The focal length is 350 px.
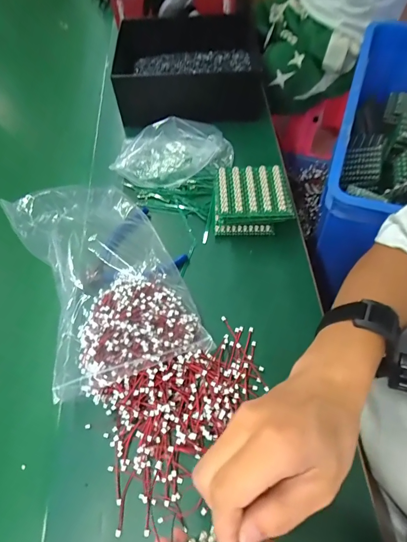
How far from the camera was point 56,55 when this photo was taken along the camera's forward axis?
106.0 cm

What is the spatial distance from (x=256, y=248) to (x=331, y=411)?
0.27m

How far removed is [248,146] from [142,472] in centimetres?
55.2

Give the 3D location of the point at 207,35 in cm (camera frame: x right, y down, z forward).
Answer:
(0.8, -44.4, 65.2)

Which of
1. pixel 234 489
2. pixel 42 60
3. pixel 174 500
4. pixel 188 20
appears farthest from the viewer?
pixel 42 60

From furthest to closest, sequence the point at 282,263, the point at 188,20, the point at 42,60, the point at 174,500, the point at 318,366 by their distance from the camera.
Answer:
1. the point at 42,60
2. the point at 188,20
3. the point at 282,263
4. the point at 174,500
5. the point at 318,366

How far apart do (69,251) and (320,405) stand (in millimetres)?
283

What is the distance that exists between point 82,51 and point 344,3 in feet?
2.53

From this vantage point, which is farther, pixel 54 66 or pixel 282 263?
pixel 54 66

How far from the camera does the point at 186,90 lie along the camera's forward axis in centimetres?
55.6

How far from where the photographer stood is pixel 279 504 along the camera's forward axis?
191 millimetres

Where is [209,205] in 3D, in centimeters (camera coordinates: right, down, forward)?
(0.9, -9.3, 49.0)

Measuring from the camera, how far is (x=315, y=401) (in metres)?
0.22

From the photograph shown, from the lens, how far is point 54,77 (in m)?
1.11

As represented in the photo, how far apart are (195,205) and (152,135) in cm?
12.5

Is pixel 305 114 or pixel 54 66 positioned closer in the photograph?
pixel 54 66

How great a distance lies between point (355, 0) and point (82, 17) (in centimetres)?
78.6

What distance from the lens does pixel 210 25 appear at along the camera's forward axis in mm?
644

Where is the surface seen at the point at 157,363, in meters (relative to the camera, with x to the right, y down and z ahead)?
(-0.046, 0.093, 0.349)

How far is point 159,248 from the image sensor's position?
0.43 meters

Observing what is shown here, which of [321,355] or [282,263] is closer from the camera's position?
[321,355]

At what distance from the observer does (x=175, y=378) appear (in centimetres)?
35.6

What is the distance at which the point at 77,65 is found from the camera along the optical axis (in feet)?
3.51
